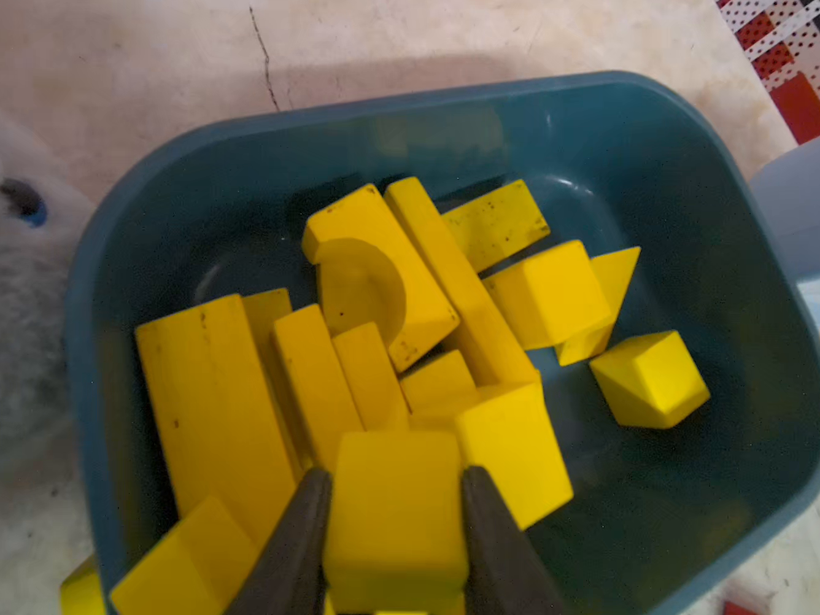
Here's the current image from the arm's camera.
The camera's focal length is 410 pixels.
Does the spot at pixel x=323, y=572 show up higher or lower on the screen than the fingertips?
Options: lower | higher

lower

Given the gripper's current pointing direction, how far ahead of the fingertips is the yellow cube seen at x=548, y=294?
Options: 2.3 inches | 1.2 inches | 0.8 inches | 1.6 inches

2.3 inches

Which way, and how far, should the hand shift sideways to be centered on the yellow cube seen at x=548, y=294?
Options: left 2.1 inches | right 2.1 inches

right 2.1 inches

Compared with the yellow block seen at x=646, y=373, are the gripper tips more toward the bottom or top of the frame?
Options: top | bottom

bottom

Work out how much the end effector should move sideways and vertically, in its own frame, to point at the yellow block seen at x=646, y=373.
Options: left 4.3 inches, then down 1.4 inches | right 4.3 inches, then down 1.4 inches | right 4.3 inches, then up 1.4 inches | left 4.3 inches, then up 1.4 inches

right 4.3 inches, then down 1.4 inches

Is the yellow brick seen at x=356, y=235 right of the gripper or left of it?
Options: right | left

left

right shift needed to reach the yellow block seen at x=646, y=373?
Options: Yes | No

Yes

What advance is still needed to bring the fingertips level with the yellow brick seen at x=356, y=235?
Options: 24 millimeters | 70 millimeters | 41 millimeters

70 millimeters

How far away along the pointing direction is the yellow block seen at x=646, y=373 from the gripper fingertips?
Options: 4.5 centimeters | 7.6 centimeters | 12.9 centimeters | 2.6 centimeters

7.6 centimeters

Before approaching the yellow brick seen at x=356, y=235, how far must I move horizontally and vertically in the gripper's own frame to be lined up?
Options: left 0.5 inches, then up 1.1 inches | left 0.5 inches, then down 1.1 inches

left 0.5 inches, then up 1.1 inches

